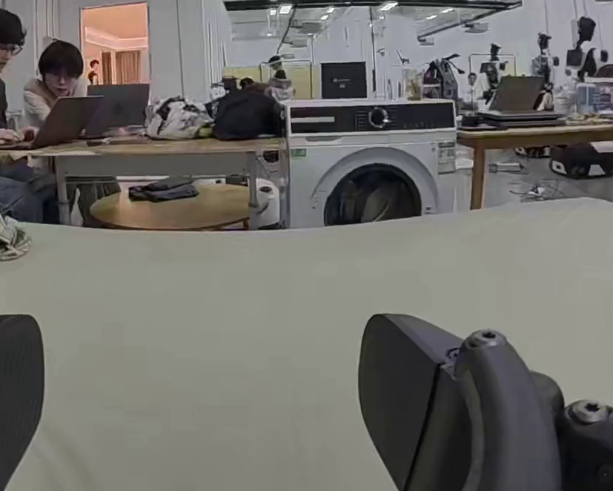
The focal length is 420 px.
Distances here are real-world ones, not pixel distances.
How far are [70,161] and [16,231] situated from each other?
2.522 ft

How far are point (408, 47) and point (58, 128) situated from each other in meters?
7.67

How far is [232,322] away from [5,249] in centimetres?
49.4

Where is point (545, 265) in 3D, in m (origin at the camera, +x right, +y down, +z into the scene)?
(0.449, 0.062, 0.740)

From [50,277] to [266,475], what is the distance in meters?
0.55

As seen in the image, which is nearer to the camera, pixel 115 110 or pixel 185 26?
pixel 115 110

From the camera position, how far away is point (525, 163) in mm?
4446

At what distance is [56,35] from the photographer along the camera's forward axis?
483.1 centimetres

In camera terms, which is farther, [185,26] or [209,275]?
[185,26]

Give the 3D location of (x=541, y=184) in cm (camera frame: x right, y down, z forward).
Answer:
(219.5, -41.4, 360.7)

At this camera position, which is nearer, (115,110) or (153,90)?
(115,110)

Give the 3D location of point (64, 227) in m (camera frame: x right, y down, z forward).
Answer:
(-0.596, -0.022, 0.941)

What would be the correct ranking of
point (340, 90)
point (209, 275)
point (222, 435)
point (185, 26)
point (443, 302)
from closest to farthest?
point (222, 435)
point (443, 302)
point (209, 275)
point (185, 26)
point (340, 90)

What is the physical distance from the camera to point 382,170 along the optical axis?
1.42m

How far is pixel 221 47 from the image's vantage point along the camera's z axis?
6656 millimetres

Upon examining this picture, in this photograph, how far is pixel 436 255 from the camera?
2.751ft

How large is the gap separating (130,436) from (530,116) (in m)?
1.61

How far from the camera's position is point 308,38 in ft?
24.13

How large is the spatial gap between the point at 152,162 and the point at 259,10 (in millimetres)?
7106

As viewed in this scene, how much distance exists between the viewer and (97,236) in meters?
0.90

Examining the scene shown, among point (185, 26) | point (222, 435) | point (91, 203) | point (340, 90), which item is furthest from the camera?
point (340, 90)

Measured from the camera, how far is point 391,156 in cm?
136.9

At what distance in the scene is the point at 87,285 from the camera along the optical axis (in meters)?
0.66
